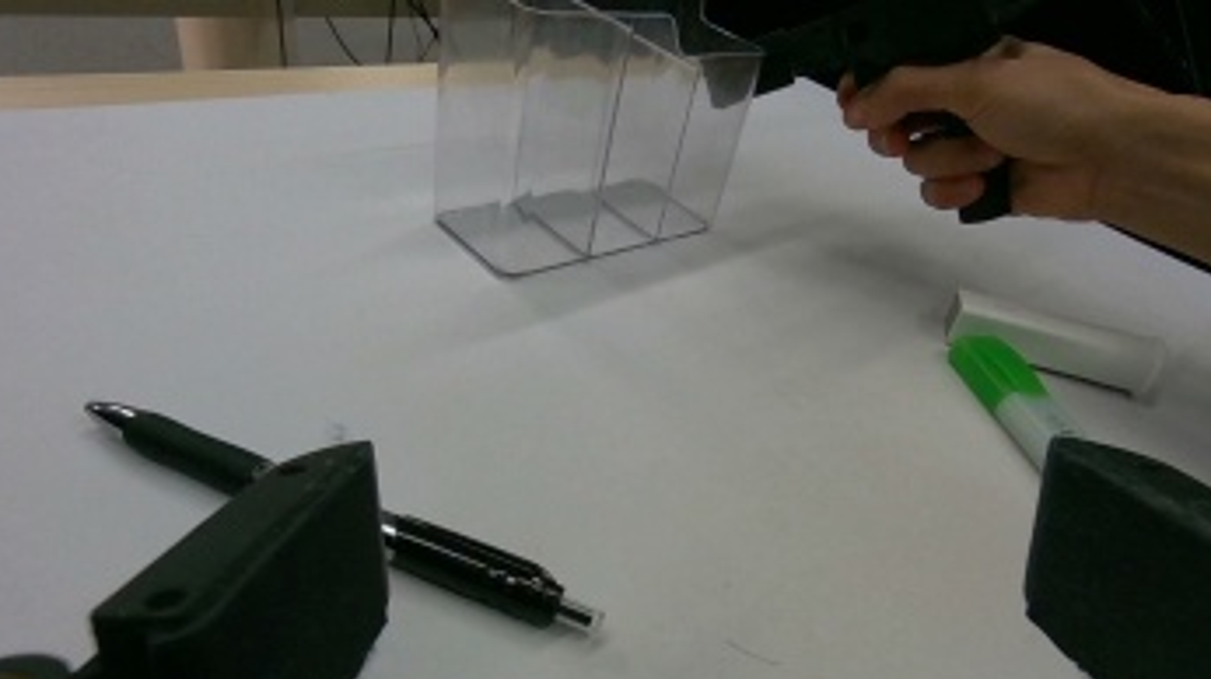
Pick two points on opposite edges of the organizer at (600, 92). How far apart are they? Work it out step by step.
Real size ~ 13.3 cm
Opposite edges: (439, 138), (736, 138)
Apparent size = 736 - 439 = 297 px
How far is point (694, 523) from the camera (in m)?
0.227
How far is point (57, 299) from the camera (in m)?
0.243
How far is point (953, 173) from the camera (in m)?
0.341
